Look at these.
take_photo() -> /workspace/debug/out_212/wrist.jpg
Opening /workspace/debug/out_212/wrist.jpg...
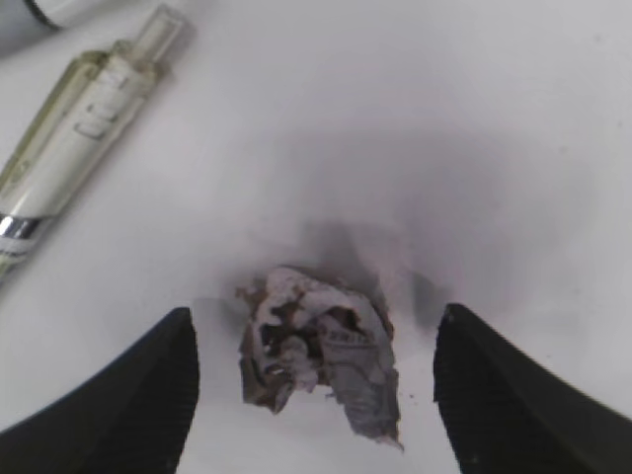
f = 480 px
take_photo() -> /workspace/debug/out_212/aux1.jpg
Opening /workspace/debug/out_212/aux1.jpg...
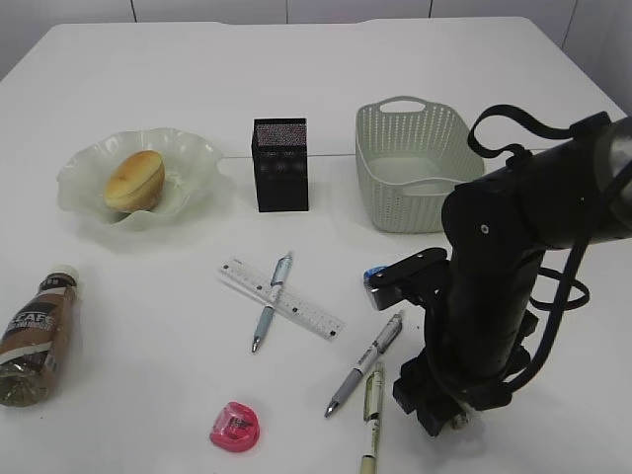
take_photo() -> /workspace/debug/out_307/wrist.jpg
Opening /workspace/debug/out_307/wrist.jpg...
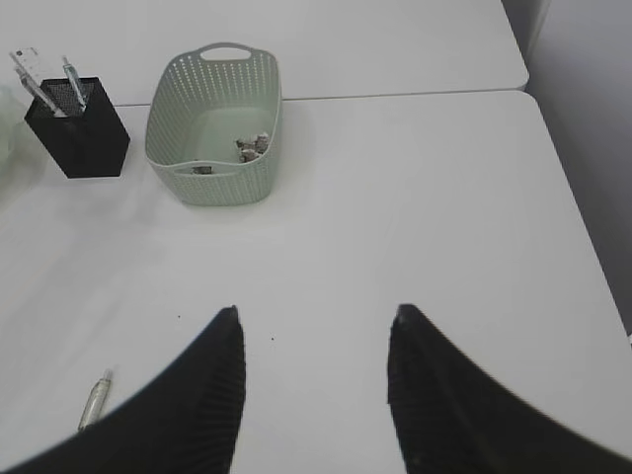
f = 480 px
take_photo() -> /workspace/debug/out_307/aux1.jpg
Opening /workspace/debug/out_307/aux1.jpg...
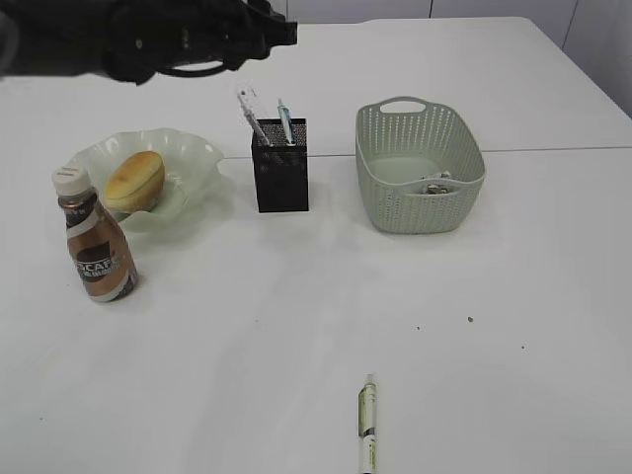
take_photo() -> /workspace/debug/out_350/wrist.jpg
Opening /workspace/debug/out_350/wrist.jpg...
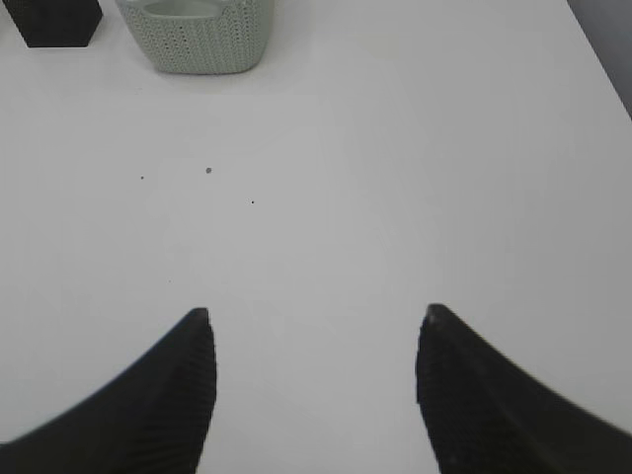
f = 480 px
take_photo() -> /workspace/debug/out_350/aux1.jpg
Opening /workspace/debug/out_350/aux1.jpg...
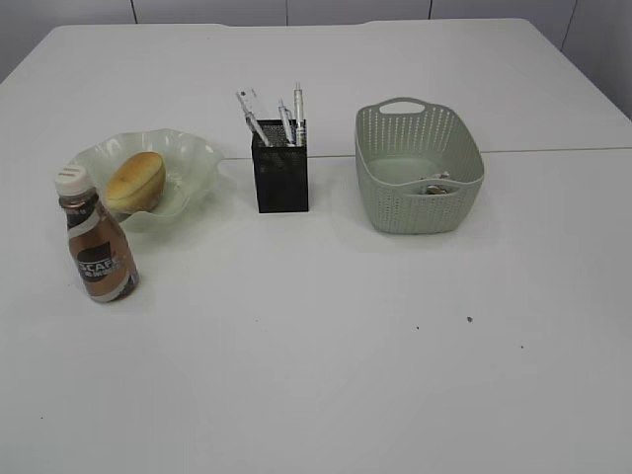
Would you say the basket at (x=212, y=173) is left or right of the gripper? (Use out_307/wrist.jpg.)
Left

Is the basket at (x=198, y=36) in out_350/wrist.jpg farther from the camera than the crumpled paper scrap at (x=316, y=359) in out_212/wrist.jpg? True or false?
True

